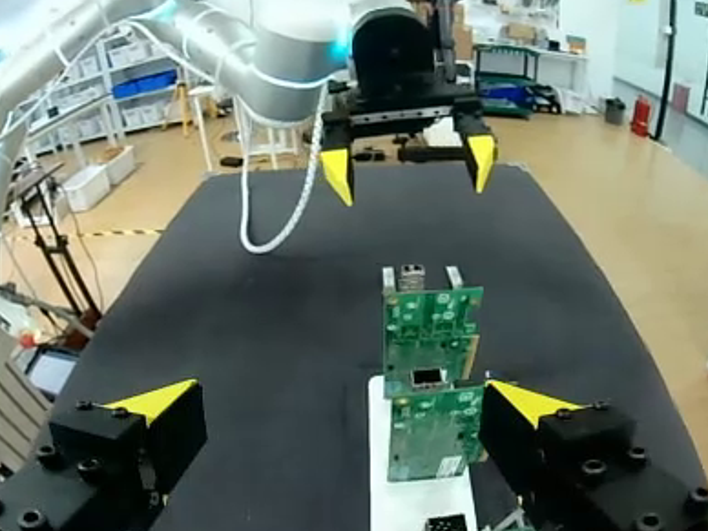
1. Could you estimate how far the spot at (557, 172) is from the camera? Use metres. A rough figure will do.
about 2.4 metres
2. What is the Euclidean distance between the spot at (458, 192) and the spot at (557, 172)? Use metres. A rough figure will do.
about 2.3 metres
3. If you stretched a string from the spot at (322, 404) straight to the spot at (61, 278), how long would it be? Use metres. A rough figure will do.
about 1.6 metres
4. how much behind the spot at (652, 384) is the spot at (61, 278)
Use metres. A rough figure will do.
about 1.0 metres
